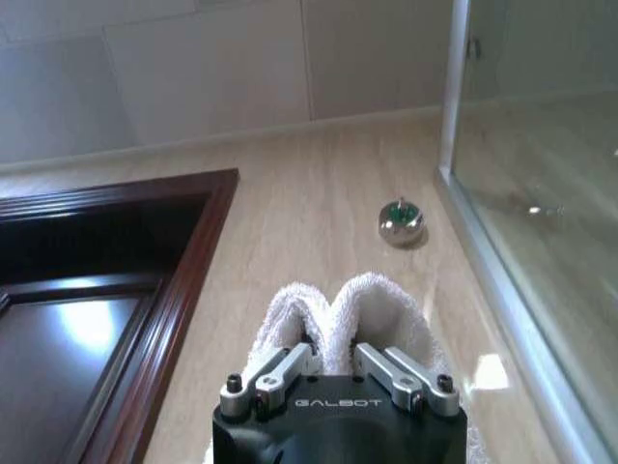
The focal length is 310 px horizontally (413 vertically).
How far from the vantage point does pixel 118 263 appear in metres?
0.67
